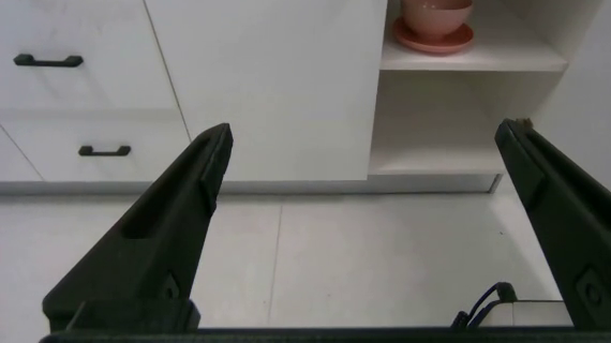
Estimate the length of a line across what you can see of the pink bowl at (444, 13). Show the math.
Physical size: about 13.1 cm
Endpoints: (402, 13), (470, 13)
Apparent size = 470 - 402 = 68 px
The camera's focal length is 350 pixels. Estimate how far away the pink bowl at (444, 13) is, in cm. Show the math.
Depth = focal length * physical size / apparent size = 350 * 13.1 / 68 = 67.4 cm
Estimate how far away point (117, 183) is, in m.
0.88
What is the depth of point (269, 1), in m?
0.56
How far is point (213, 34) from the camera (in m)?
0.59
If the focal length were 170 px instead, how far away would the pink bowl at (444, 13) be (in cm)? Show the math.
Depth = focal length * physical size / apparent size = 170 * 13.1 / 68 = 32.8 cm
